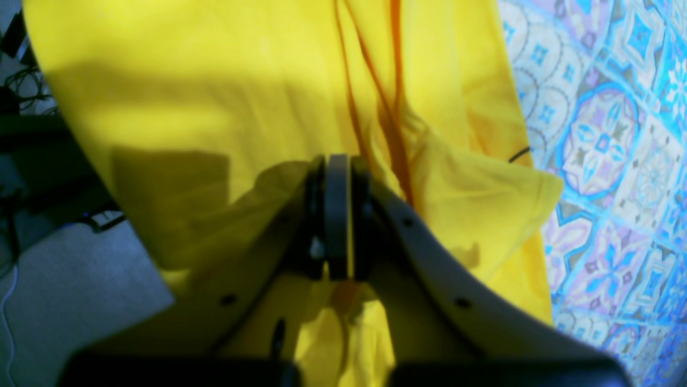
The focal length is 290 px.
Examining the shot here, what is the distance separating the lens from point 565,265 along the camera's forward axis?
0.780 ft

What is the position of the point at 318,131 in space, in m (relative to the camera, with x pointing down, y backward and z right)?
(-0.029, -0.135, -0.012)

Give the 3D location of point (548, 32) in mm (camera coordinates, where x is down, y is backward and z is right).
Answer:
(-102, -184, 129)

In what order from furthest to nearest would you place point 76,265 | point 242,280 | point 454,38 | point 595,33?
point 76,265, point 595,33, point 454,38, point 242,280

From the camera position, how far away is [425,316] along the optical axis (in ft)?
0.204

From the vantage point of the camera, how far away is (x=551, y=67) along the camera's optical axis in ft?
0.625

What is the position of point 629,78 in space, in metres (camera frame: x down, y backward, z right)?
(-0.088, -0.219, 0.216)

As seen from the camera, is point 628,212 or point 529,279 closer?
point 529,279

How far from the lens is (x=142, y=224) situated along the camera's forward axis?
4.57 inches

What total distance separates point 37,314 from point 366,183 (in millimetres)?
1045

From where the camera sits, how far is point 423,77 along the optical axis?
15.2 cm

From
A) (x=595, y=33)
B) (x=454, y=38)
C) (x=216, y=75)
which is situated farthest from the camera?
(x=595, y=33)

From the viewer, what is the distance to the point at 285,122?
130 mm

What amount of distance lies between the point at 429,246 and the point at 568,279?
24.4 cm

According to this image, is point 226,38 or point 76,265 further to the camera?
point 76,265

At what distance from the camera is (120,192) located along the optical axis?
112 mm

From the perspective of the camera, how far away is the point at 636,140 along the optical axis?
23.7cm

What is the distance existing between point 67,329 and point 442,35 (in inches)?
41.97

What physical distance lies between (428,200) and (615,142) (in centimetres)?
19.6

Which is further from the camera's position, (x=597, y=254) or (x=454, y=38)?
(x=597, y=254)

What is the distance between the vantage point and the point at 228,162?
0.405 feet

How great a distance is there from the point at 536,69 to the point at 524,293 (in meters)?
0.147

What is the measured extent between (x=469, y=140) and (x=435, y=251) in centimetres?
11.0
